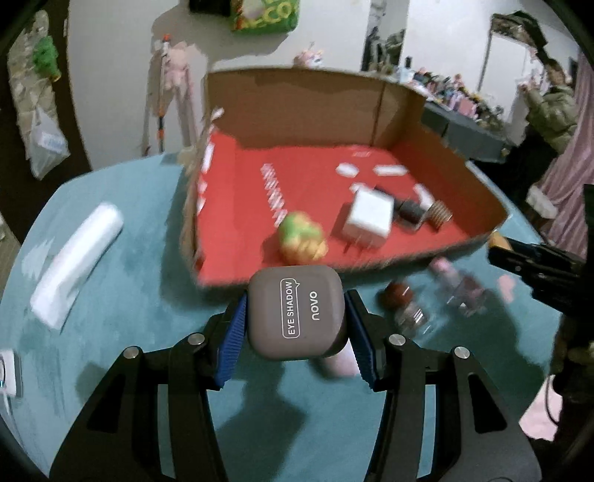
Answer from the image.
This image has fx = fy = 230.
In camera coordinates, point (386, 195) has a depth of 26.7 cm.
In this image, the depth of point (228, 242) is roughly 19.5 cm.
The estimated depth of point (296, 272) from the camera is 11.3 cm.
The estimated depth of point (378, 253) from the camera is 22.0 cm.
Along the camera's viewing axis, point (257, 286) is 10.9 cm out.
